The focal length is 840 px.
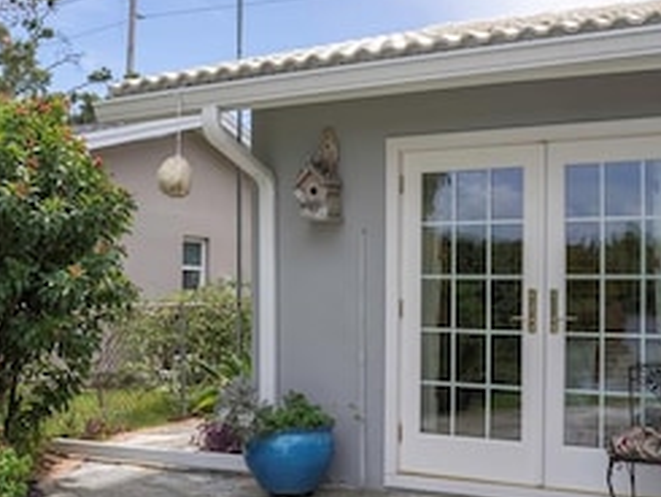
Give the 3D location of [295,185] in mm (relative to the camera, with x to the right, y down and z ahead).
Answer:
(-248, -435, 5856)

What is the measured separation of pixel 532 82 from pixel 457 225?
992 millimetres

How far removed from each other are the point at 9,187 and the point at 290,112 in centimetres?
195

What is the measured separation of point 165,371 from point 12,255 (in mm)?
4223

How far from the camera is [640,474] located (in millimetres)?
4870

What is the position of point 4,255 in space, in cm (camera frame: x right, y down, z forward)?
(-204, 5, 523)

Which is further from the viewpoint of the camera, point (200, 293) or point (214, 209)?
point (214, 209)

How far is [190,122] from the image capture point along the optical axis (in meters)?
5.80

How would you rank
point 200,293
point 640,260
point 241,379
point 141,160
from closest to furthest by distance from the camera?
1. point 640,260
2. point 241,379
3. point 200,293
4. point 141,160

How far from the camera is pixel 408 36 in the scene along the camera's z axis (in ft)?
17.2

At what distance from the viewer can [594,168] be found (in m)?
5.05

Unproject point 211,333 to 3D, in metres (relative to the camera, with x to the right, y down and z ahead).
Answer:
(-1.35, 0.97, 9.51)

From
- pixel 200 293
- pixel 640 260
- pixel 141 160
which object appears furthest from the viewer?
pixel 141 160

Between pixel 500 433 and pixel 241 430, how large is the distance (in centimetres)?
180

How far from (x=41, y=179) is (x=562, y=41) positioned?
3192 mm

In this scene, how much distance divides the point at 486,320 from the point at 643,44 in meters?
1.90

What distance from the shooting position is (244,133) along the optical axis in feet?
20.2

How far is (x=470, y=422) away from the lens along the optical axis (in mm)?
5362

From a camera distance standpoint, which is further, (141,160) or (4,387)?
(141,160)

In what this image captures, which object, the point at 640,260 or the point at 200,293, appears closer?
the point at 640,260

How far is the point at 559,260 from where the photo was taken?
510cm

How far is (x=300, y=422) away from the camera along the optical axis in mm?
5354

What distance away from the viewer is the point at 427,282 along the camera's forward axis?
551cm
